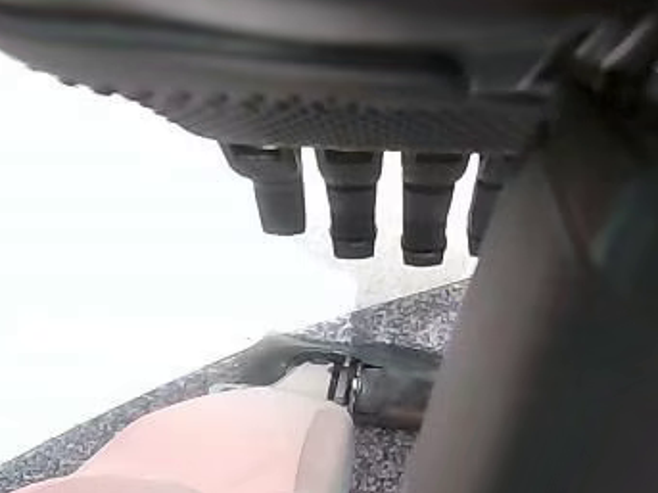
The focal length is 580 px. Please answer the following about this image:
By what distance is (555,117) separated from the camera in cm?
6.3

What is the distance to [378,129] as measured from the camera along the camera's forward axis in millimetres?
76

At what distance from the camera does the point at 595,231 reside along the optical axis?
0.056 m

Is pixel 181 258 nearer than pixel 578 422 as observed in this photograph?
No

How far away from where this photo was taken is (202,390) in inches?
20.07

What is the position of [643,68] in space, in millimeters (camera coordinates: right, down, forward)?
(32, -18, 57)

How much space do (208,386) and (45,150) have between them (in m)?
0.252

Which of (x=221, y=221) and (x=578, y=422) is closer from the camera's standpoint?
(x=578, y=422)

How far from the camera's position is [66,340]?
518 millimetres

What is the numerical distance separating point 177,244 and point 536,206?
490 mm

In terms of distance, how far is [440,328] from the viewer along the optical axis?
1.672 feet

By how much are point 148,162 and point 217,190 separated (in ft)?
0.214

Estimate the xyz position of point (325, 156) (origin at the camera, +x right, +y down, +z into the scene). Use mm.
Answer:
(-1, -27, 182)

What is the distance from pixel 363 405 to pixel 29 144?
37.0cm

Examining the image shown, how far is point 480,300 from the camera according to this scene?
0.238ft

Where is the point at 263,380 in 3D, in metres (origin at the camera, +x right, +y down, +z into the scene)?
(-0.057, 0.117, 0.499)

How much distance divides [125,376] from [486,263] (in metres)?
0.493

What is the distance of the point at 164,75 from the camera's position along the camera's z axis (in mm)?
68

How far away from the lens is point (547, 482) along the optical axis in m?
0.063

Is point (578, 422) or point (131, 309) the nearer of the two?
point (578, 422)

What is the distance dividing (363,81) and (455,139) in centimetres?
1.8
